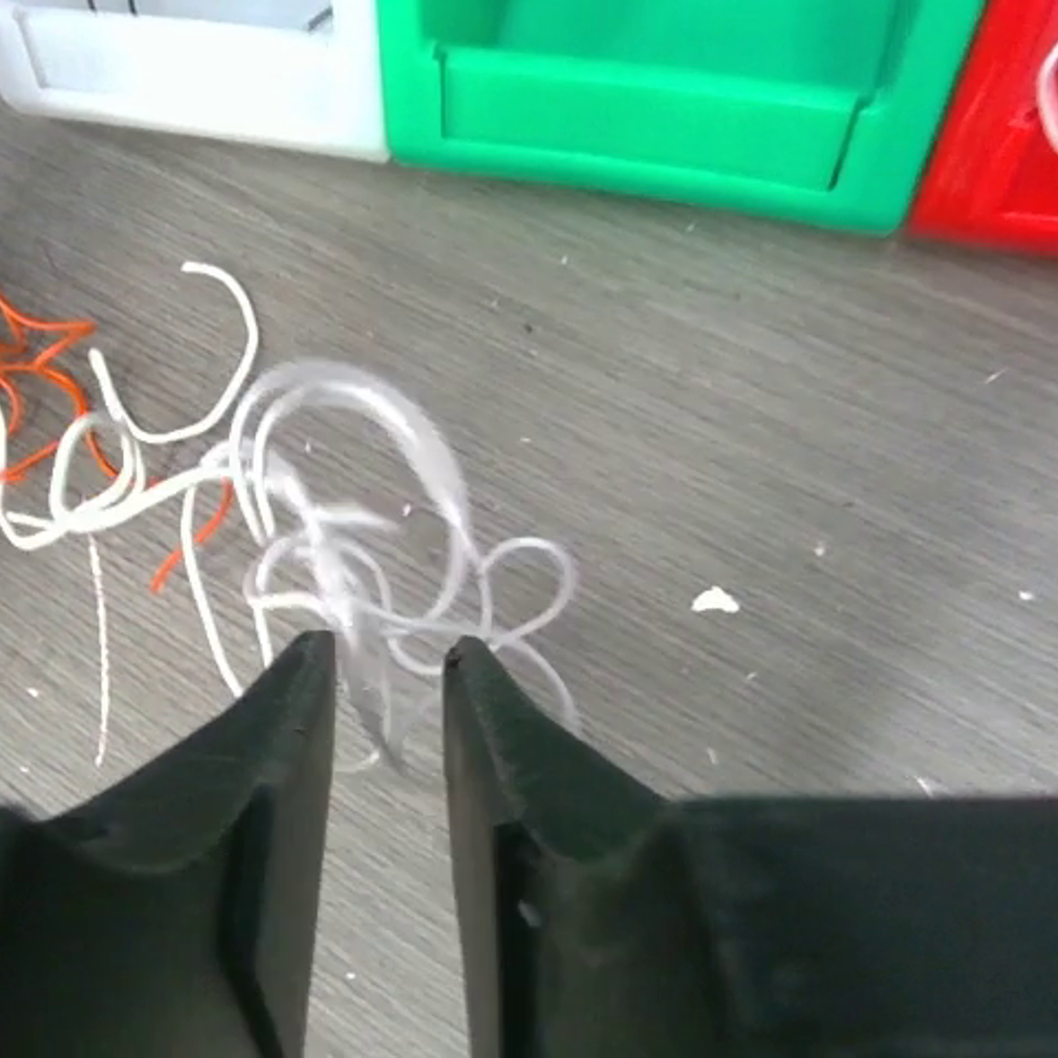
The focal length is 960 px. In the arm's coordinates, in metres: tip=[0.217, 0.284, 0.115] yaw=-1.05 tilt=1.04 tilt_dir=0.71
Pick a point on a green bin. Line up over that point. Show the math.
Green bin: at (748, 104)
Spot straight below the gripper: (508, 662)
Error right in the image ≈ 0.063 m
Error up in the image ≈ 0.116 m
Image right, in the arm's axes = (cos(yaw), sin(yaw)) = (cos(-1.05), sin(-1.05)) = (0.498, -0.867)
Image up, in the arm's axes = (-sin(yaw), cos(yaw)) = (0.867, 0.498)
Move = error right * image right + error up * image up = 0.063 * (0.498, -0.867) + 0.116 * (0.867, 0.498) = (0.132, 0.003) m
New position = tip + move = (0.217, 0.284) + (0.132, 0.003) = (0.349, 0.287) m
Length of the move = sqrt(0.132^2 + 0.003^2) = 0.132 m
Lined up to begin with (within 0.02 m)? 0.132 >= 0.02, so no
